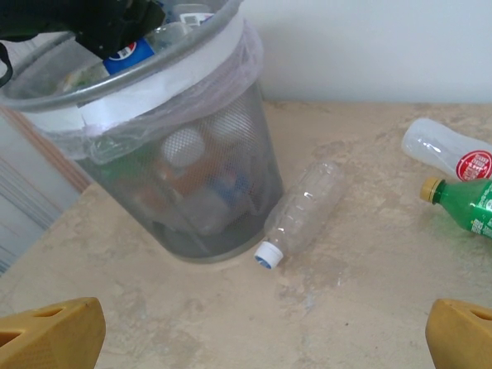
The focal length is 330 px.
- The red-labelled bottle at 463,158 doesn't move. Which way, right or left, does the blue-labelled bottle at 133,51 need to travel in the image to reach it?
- Right
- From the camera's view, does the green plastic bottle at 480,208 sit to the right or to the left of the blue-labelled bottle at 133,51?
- Right
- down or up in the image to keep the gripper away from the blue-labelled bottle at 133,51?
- Down
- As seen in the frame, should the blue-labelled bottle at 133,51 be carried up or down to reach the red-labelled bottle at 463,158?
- Down
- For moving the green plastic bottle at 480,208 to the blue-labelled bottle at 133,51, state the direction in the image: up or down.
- Up
